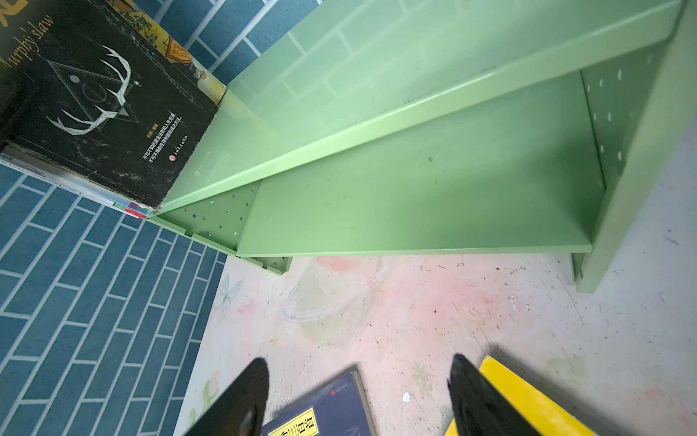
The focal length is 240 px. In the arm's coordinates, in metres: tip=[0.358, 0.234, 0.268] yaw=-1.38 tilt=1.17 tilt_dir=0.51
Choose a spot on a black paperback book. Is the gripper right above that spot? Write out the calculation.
Black paperback book: at (117, 117)
Spot straight below the gripper: (489, 390)
Error right in the image: about -0.242 m
Error up in the image: about 0.236 m
Image right, in the arm's axes = (cos(yaw), sin(yaw)) = (cos(-1.38), sin(-1.38)) = (0.190, -0.982)
Image up, in the arm's axes = (-sin(yaw), cos(yaw)) = (0.982, 0.190)
Move = error right * image right + error up * image up = -0.242 * (0.190, -0.982) + 0.236 * (0.982, 0.190) = (0.186, 0.282) m
Target = tip + move = (0.358, 0.234) + (0.186, 0.282) = (0.544, 0.516) m
Length of the move = sqrt(0.186^2 + 0.282^2) = 0.338 m
Lined up (within 0.02 m)? 0.338 >= 0.02, so no
